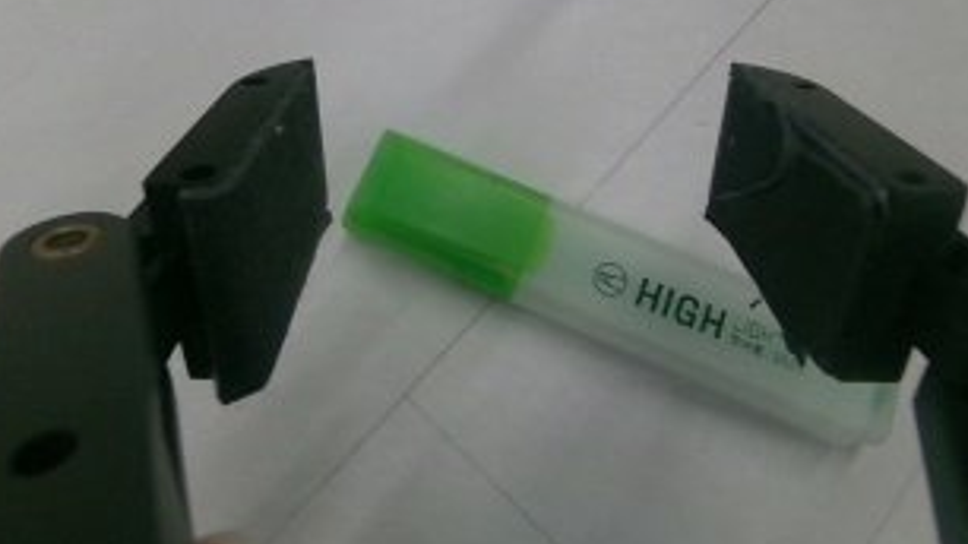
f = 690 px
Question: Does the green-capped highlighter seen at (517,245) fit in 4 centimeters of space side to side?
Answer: yes

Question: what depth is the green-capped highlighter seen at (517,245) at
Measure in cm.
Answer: around 14.2 centimeters

